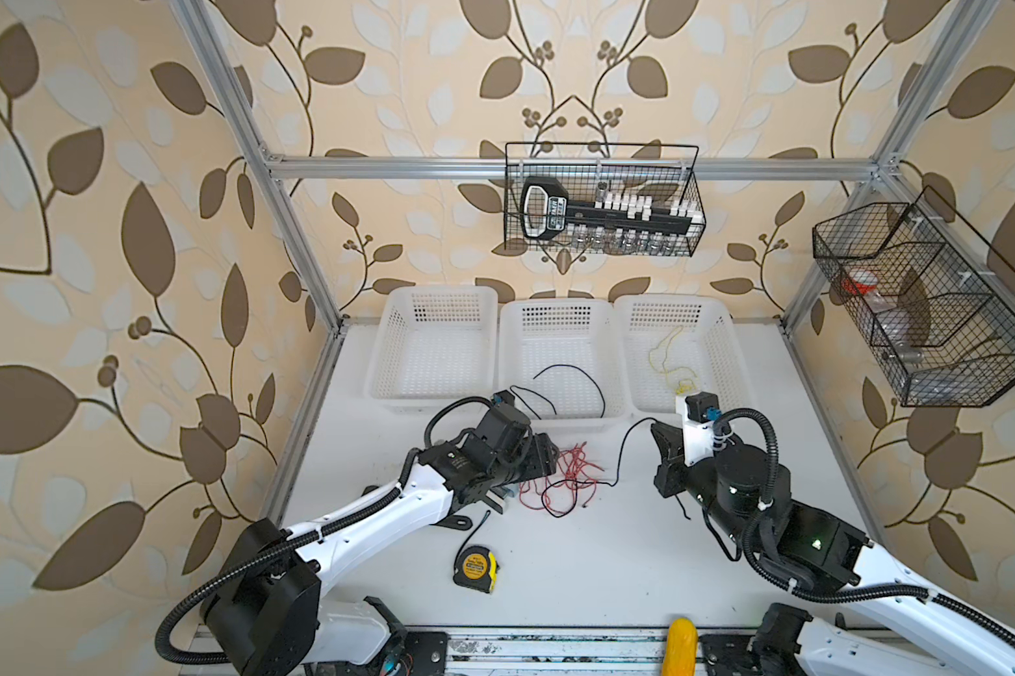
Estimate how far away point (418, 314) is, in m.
1.195
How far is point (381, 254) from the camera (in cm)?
110.6
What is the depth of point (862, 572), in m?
0.474
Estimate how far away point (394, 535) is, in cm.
51.8
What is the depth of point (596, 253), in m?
1.141
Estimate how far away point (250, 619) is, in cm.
43.6
